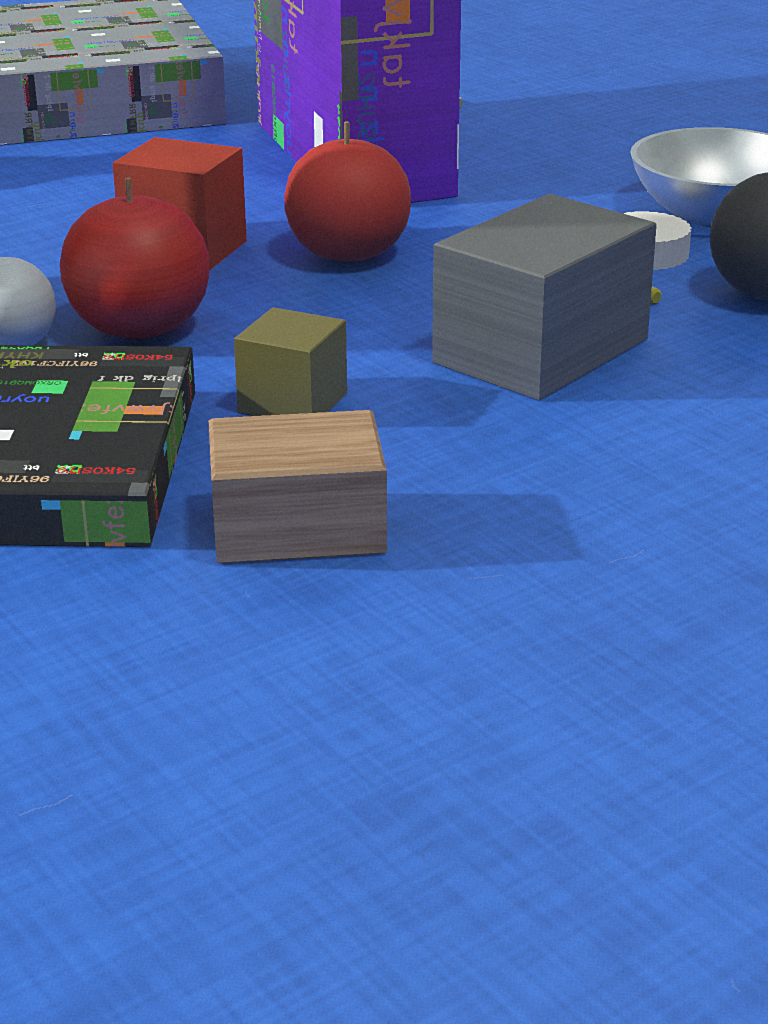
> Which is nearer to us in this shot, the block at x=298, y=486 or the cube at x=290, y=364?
Of the block at x=298, y=486 and the cube at x=290, y=364, the one in front from the camera's view is the block.
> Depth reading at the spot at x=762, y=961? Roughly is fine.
The range from the camera to the spot at x=762, y=961 is 17 inches.
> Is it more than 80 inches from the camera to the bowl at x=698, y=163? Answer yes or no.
No.
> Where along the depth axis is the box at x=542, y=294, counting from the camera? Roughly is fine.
The image puts the box at x=542, y=294 at a depth of 26 inches.
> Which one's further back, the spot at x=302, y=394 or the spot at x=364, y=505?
Of the spot at x=302, y=394 and the spot at x=364, y=505, the camera is farther from the spot at x=302, y=394.
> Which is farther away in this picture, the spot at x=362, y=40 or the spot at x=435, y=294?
Of the spot at x=362, y=40 and the spot at x=435, y=294, the more remote from the camera is the spot at x=362, y=40.
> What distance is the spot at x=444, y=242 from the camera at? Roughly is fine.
The camera is separated from the spot at x=444, y=242 by 27 inches.
